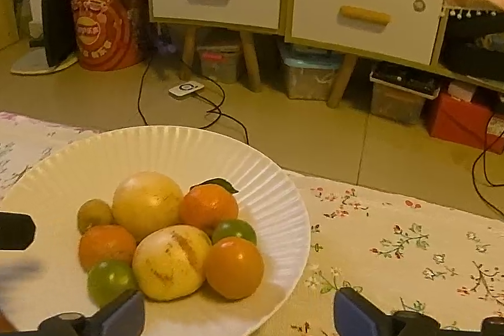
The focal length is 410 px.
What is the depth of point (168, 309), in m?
0.23
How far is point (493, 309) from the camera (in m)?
0.24
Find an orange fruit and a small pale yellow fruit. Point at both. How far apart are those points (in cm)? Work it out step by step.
Orange fruit: pixel (234, 264), depth: about 21.3 cm
Small pale yellow fruit: pixel (170, 259), depth: about 22.0 cm
Offset across the image: about 3.5 cm
Depth offset = 22.0 - 21.3 = 0.7 cm
Total distance = sqrt(offset across the image^2 + depth offset^2) = sqrt(3.5^2 + 0.7^2) = 3.6 cm
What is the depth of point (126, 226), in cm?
26.2
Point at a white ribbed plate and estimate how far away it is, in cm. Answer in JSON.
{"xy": [41, 282], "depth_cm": 22.7}
